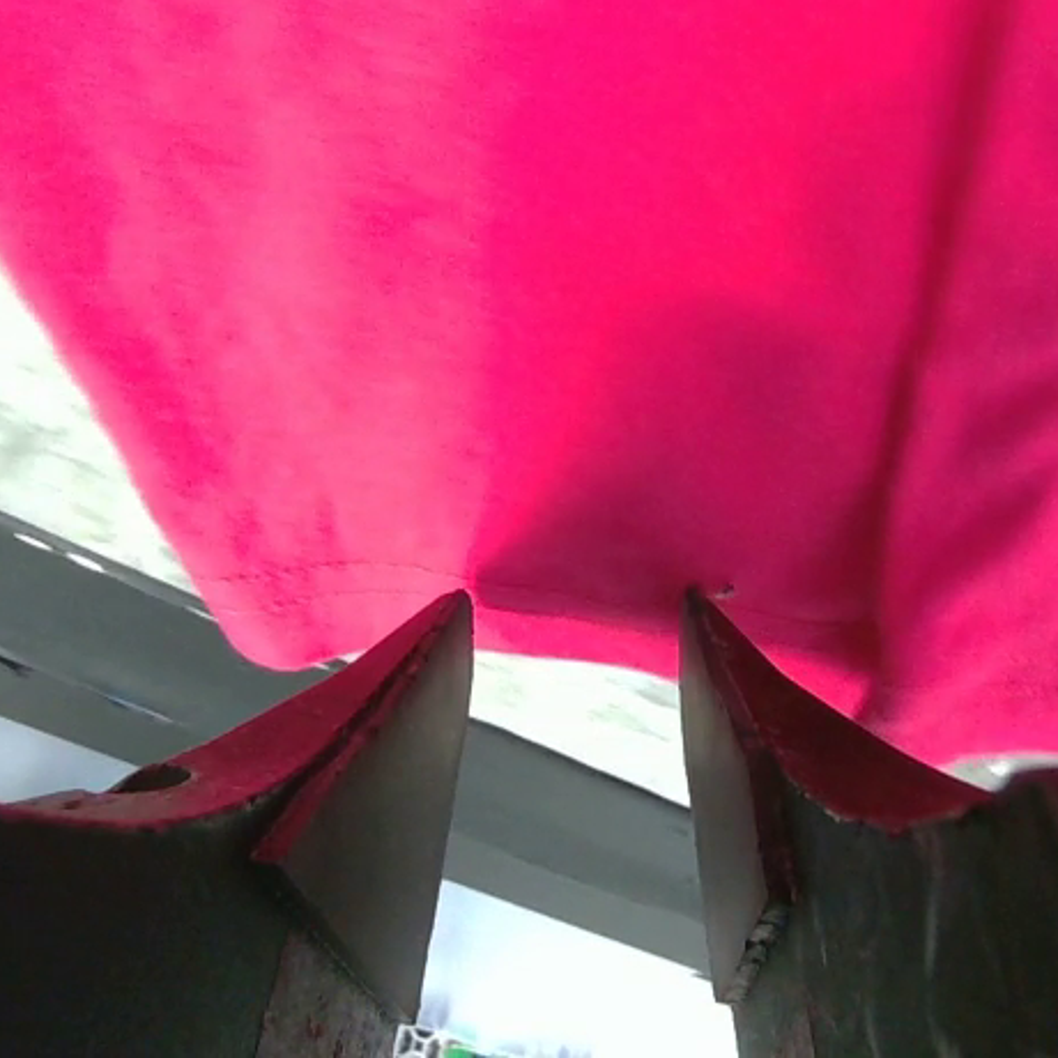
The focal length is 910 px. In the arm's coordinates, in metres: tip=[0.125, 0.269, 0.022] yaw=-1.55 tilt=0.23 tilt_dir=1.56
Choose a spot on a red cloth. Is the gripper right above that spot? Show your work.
Red cloth: at (865, 293)
Spot straight below the gripper: (589, 562)
Offset right in the image ≈ 0.035 m
Offset up in the image ≈ 0.053 m
Image right, in the arm's axes = (cos(yaw), sin(yaw)) = (cos(-1.55), sin(-1.55)) = (0.021, -1.000)
Image up, in the arm's axes = (-sin(yaw), cos(yaw)) = (1.000, 0.021)
Move = offset right × image right + offset up × image up = 0.035 × (0.021, -1.000) + 0.053 × (1.000, 0.021) = (0.054, -0.034) m
Goal = tip + move = (0.125, 0.269) + (0.054, -0.034) = (0.179, 0.235) m
Distance to move = √(0.054² + (-0.034)²) = 0.064 m
Lined up (within 0.02 m)? 0.064 ≥ 0.02, so no
